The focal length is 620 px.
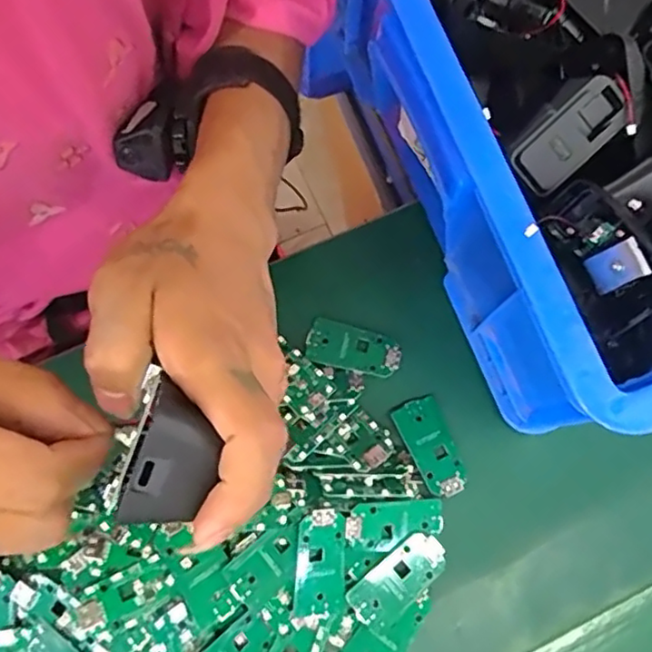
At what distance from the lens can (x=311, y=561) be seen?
0.366 metres

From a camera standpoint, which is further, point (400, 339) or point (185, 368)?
point (400, 339)

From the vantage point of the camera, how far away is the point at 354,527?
37.5 cm

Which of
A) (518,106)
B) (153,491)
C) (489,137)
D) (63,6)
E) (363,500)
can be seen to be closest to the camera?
(153,491)

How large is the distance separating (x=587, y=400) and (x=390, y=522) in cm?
15.8

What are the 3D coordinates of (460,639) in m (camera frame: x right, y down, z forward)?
(0.082, 0.190, 0.376)

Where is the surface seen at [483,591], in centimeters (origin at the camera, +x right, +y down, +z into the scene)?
(9.8, 16.6, 38.7)

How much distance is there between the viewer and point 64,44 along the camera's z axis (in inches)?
10.18

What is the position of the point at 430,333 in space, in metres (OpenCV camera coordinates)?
(0.072, 0.005, 0.424)

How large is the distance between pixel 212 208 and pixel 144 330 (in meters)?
0.076

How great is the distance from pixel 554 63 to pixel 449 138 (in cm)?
8.9

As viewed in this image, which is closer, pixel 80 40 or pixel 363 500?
pixel 80 40

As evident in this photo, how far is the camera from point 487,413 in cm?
41.1

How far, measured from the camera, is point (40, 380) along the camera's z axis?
0.222 metres

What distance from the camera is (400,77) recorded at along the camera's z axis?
346 millimetres

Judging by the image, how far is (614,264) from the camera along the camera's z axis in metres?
0.296

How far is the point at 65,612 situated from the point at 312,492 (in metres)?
0.155

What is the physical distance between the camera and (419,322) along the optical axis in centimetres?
42.6

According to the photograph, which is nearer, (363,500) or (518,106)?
(518,106)

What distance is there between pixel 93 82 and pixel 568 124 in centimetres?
23.5

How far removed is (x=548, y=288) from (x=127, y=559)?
0.276 metres

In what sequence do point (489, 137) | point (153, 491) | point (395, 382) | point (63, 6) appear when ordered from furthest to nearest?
point (395, 382) → point (489, 137) → point (63, 6) → point (153, 491)

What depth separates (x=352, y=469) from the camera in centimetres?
38.3
